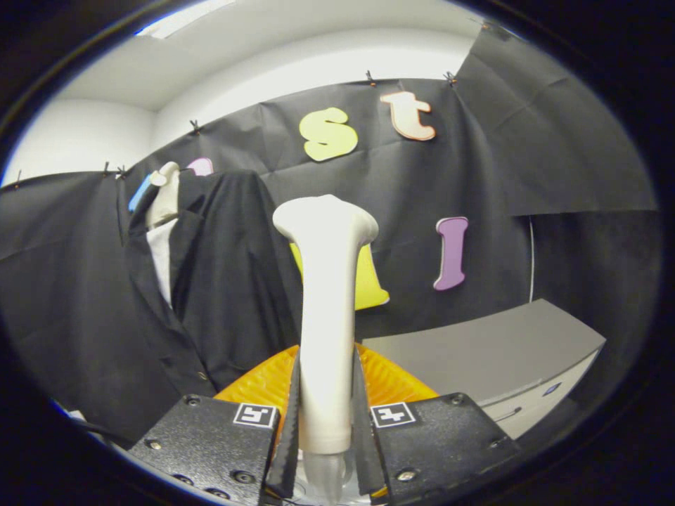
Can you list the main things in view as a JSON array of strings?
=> ["white T-shaped object", "gripper", "dark jacket", "black cloth backdrop", "colourful letters", "grey cabinet"]
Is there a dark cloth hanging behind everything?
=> Yes, a black cloth hangs across the background.
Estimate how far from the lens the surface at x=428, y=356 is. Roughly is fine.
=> ~41 centimetres
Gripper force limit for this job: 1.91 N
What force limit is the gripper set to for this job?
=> 1.91 N
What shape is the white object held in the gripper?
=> It is a long, upright handle shape with a wider, T-like top.
